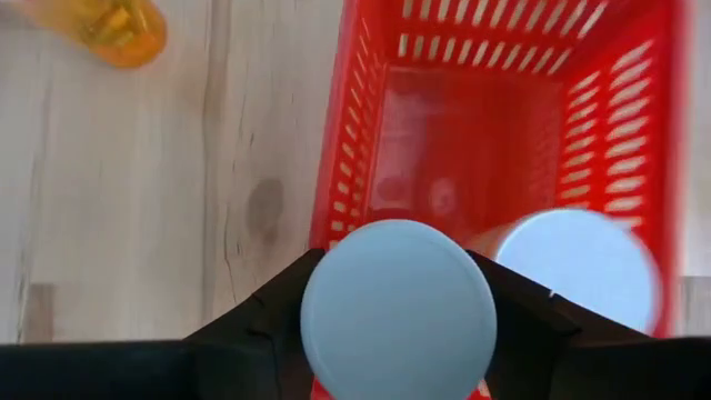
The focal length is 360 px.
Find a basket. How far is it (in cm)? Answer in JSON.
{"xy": [502, 110], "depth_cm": 17.4}
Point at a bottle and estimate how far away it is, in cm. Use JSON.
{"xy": [117, 27], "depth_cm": 15.6}
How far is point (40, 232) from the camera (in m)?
0.172
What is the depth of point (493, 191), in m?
0.171
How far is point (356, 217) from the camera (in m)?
0.157
